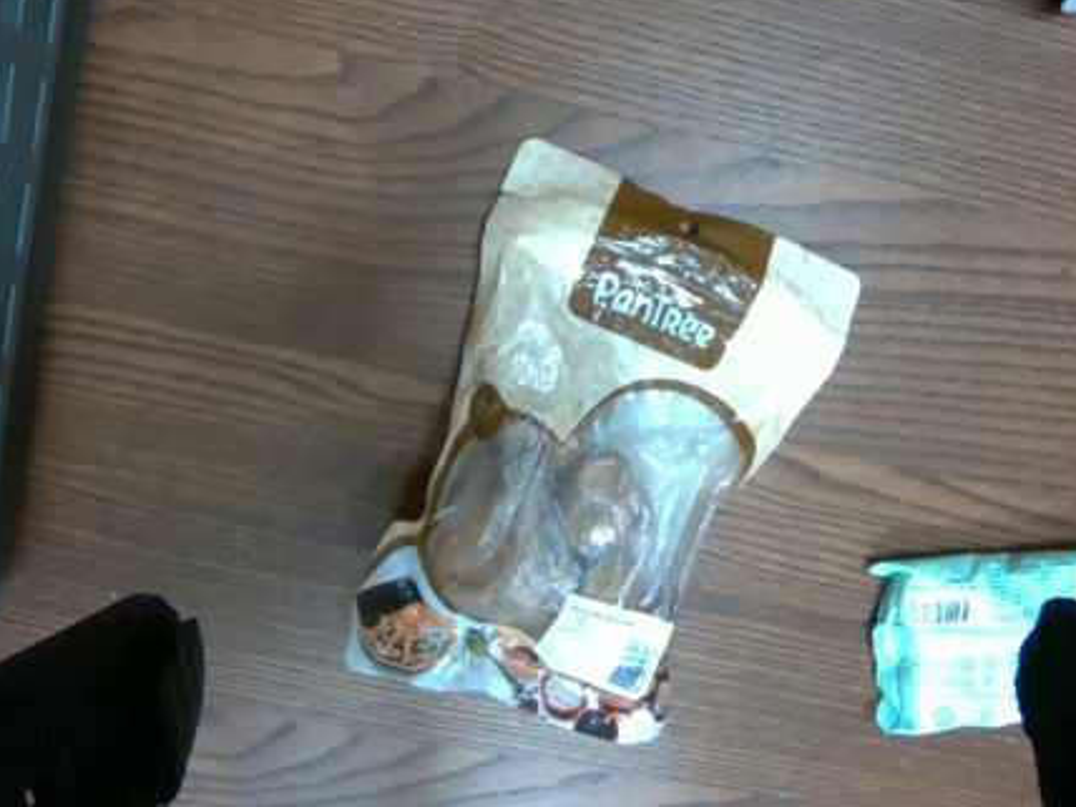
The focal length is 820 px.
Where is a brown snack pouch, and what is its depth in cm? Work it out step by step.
Location: (659, 318)
Edge pixels: (497, 698), (693, 215)
Span in pixels = √((693 − 497)² + (698 − 215)²) = 521 px
Physical span ≈ 21.4 cm
Distance = focal length × physical span / span in pixels = 820 × 21.4 / 521 = 33.7 cm
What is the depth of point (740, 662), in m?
0.371
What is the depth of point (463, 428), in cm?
32.8
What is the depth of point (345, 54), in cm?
33.2
